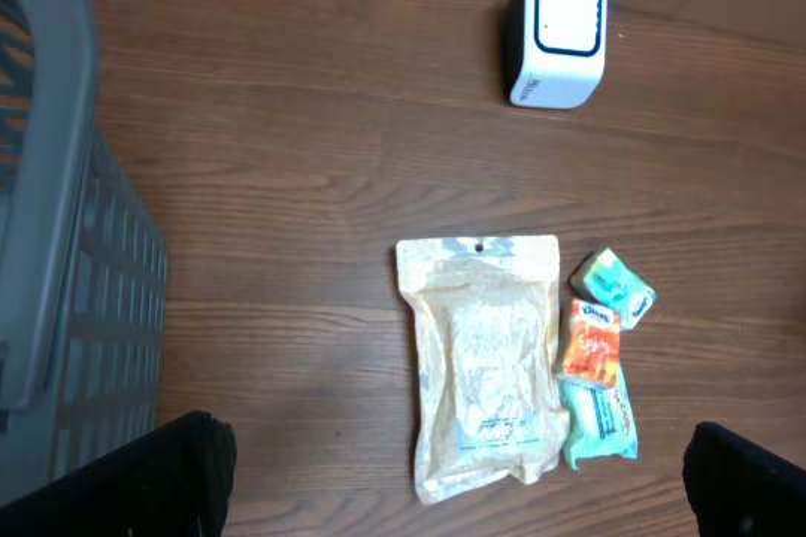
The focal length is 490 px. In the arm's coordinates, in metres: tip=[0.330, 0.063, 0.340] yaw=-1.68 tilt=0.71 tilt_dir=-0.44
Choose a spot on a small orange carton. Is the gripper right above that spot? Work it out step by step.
Small orange carton: at (593, 336)
Going straight down, the gripper lands at: (343, 385)
Gap right in the image ≈ 0.218 m
Gap up in the image ≈ 0.046 m
Image right, in the arm's axes = (cos(yaw), sin(yaw)) = (cos(-1.68), sin(-1.68)) = (-0.109, -0.994)
Image up, in the arm's axes = (-sin(yaw), cos(yaw)) = (0.994, -0.109)
Move = gap right × image right + gap up × image up = 0.218 × (-0.109, -0.994) + 0.046 × (0.994, -0.109) = (0.022, -0.222) m
Goal = tip + move = (0.330, 0.063) + (0.022, -0.222) = (0.352, -0.159) m
Distance to move = √(0.022² + (-0.222)²) = 0.223 m
Lined up (within 0.02 m)? 0.223 ≥ 0.02, so no
